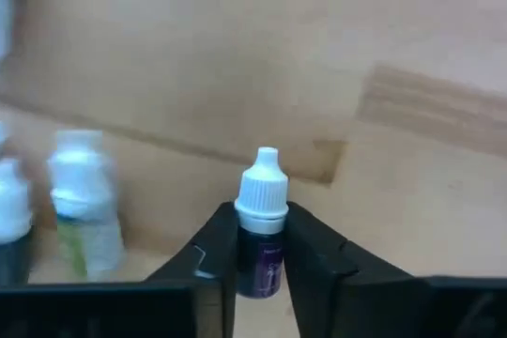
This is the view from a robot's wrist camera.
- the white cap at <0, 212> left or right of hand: left
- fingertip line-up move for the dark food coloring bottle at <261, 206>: left: 0.3 cm; up: 1.2 cm
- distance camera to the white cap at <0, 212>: 10.2 cm
